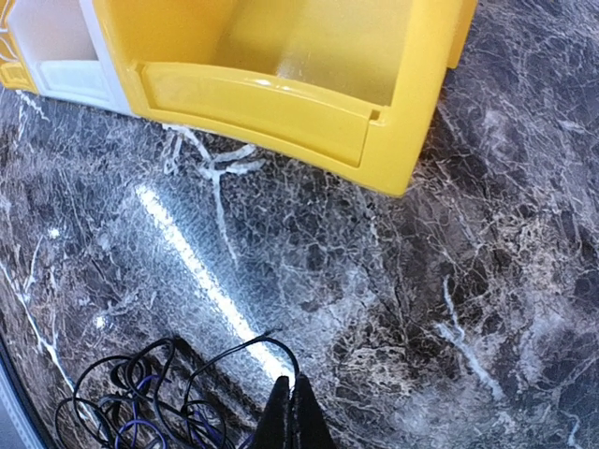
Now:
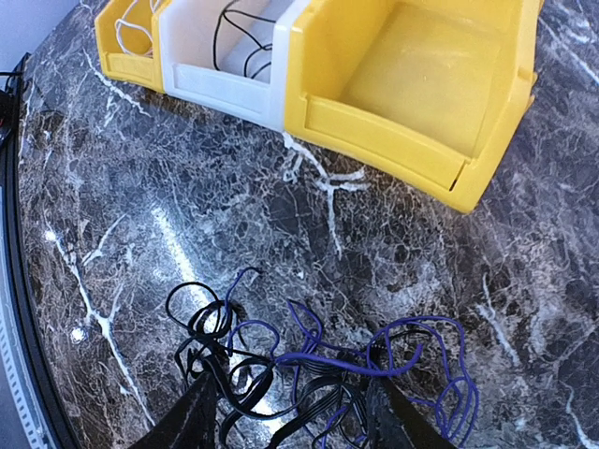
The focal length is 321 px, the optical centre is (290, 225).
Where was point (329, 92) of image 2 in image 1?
[190, 48]
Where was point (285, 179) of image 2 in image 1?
[166, 171]
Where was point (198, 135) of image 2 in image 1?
[86, 133]
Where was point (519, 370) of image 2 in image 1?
[503, 404]
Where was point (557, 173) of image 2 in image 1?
[555, 105]
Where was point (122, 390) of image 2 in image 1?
[81, 415]
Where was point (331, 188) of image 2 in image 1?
[217, 174]
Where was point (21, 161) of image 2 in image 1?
out of view
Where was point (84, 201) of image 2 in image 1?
[14, 225]
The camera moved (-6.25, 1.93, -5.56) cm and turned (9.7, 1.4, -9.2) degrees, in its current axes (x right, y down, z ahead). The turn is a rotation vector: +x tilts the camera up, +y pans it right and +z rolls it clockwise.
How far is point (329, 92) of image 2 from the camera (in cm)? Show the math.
In image 1: (190, 48)
Lens distortion: too large to triangulate
Estimated depth ≈ 19.7 cm
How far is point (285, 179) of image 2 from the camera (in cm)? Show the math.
In image 1: (166, 171)
Lens distortion: too large to triangulate
Estimated depth ≈ 21.6 cm
